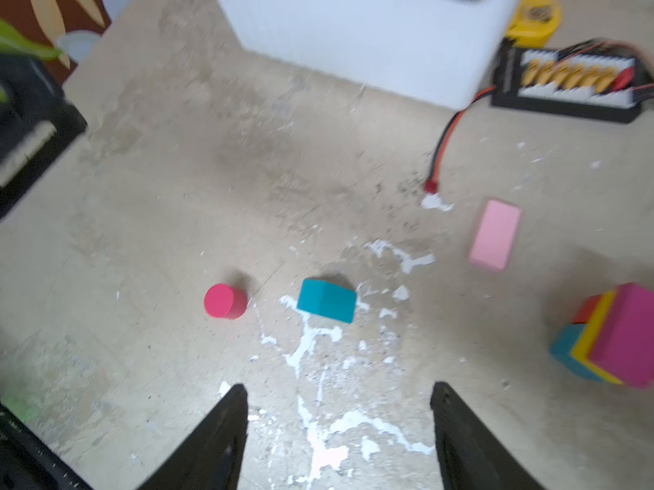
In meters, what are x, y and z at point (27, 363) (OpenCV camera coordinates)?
(-0.328, 0.122, 0.317)

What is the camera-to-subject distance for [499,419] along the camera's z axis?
225 millimetres

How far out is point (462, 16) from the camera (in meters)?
0.211

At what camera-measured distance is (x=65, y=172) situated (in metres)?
0.385

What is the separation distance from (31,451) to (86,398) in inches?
2.58

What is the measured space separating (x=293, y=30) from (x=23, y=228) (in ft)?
1.352

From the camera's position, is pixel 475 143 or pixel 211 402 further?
pixel 475 143

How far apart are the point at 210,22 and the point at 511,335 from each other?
54.6cm

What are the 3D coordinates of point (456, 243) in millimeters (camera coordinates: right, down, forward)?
(130, -1, 271)

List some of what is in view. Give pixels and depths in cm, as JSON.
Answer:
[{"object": "tower", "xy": [627, 335], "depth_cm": 17.6}, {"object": "teal block", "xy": [326, 300], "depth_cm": 25.3}, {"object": "worktop", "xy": [160, 212], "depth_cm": 34.1}]

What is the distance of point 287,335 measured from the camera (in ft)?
0.903

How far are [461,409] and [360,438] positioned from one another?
200 mm

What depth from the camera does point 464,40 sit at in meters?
0.227

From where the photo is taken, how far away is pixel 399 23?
240 millimetres

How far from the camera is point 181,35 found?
0.422 m

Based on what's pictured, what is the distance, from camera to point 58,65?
469 mm

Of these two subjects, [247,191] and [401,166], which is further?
[247,191]

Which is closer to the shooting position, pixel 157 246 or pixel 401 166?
pixel 401 166
